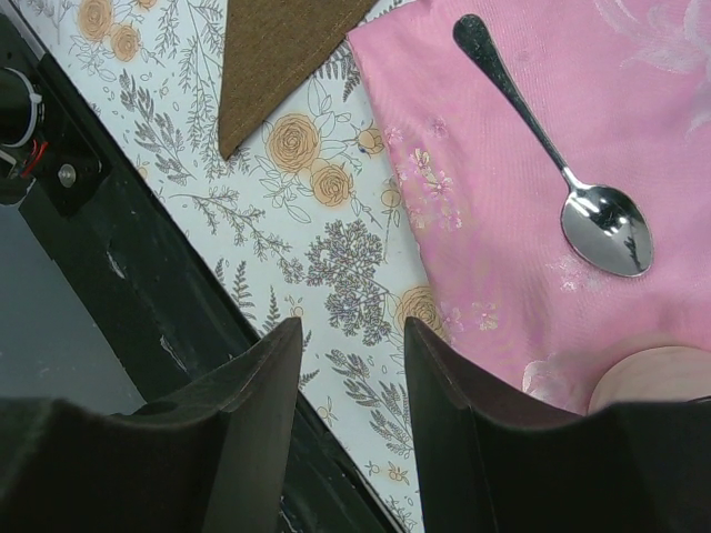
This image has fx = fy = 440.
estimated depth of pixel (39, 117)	369 mm
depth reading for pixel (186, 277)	344 mm
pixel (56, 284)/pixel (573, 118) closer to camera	Pixel (573, 118)
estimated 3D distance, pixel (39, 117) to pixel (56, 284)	147 mm
